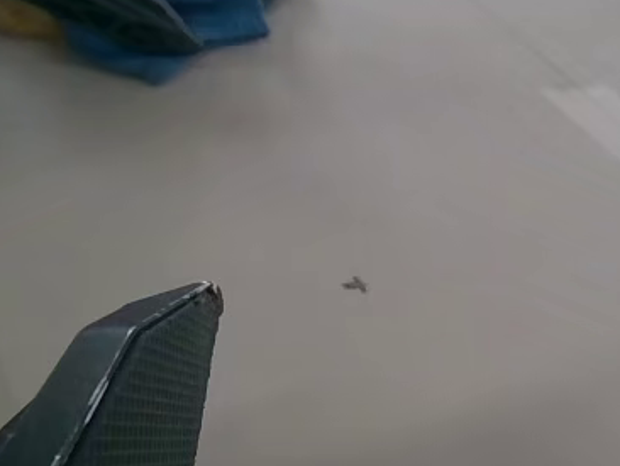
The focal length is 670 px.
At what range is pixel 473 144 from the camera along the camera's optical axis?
30.3 centimetres

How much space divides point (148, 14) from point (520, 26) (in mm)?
243

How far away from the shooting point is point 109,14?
0.275 metres

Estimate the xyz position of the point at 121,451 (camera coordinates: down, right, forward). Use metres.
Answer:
(0.022, -0.019, 0.069)

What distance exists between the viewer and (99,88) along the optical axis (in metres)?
0.276

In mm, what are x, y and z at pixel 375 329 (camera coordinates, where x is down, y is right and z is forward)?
(31, 21, 212)

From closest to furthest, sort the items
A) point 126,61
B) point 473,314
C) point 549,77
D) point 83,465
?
point 83,465, point 473,314, point 126,61, point 549,77

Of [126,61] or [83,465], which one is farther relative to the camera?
[126,61]

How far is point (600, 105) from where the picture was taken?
360 millimetres

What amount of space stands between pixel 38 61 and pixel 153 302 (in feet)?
0.737

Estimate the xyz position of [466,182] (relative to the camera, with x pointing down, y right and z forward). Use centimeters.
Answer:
(-2.2, 6.7, 28.0)

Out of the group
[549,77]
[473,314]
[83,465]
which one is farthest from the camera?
[549,77]

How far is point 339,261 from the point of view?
0.759 ft

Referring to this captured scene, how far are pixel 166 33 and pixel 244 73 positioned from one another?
3.7cm

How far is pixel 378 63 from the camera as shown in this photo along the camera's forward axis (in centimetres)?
33.6

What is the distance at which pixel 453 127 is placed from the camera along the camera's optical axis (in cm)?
30.9

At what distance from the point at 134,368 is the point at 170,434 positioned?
0.043 feet

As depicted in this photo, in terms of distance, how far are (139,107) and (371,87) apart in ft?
0.356

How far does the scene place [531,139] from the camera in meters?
0.318

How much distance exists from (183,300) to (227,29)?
0.248 metres

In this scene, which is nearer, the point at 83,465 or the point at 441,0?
the point at 83,465

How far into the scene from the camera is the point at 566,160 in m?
0.313
